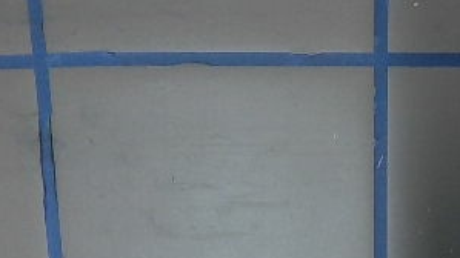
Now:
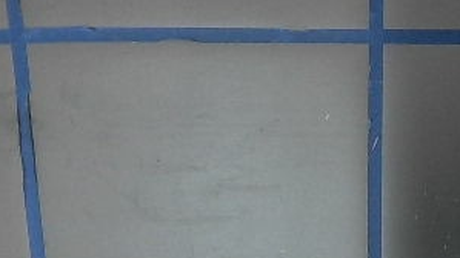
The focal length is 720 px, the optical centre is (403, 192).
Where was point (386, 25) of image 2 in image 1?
[391, 48]
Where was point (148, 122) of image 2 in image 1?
[163, 141]
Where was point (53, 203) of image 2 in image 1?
[71, 220]
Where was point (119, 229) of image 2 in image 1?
[134, 245]
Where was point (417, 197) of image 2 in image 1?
[421, 213]
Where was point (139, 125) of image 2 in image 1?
[154, 144]
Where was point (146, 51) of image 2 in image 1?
[162, 74]
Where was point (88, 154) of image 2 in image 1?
[106, 172]
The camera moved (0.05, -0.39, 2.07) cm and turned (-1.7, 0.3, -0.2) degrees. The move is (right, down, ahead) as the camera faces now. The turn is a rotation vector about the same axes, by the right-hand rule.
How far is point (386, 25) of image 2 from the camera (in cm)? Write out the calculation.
Match in image 1: (391, 48)
Lens distortion: small
Corrected for the turn = (391, 48) rotated by (1.7, -0.3, 0.2) degrees = (388, 26)
Disparity in x = 388 − 386 = 2 px, too small to triangulate
Depth by eye ≈ 48.4 cm
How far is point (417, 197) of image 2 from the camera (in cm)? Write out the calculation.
Match in image 1: (421, 213)
Lens distortion: small
Corrected for the turn = (421, 213) rotated by (1.7, -0.3, 0.2) degrees = (417, 192)
Disparity in y = 192 − 197 = -5 px, too small to triangulate
Depth by eye ≈ 50.9 cm
